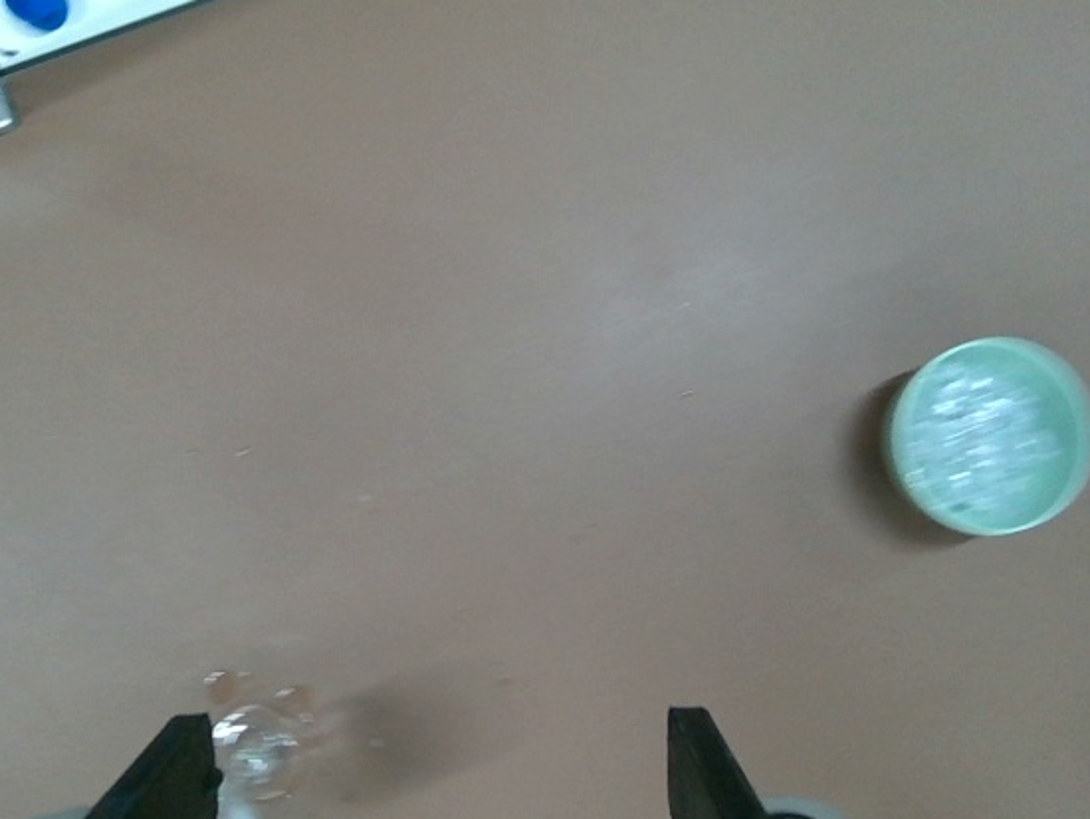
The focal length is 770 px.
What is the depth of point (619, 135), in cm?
57.6
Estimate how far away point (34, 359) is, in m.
0.565
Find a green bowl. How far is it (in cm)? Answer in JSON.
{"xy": [993, 423], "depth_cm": 53.6}
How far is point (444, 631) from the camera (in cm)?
56.8
